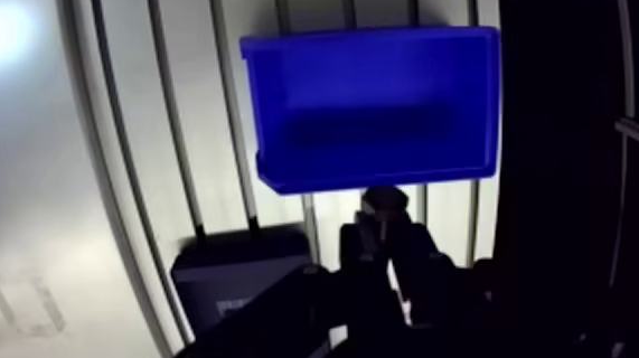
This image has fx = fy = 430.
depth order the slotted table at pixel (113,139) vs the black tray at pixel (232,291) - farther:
The black tray.
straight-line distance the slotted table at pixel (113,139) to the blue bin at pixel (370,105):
21.8 centimeters.
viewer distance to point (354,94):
33.0 centimeters.
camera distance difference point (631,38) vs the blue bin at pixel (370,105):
84.9 centimeters.
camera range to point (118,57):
31.2 centimeters.
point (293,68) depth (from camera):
32.1 centimeters.
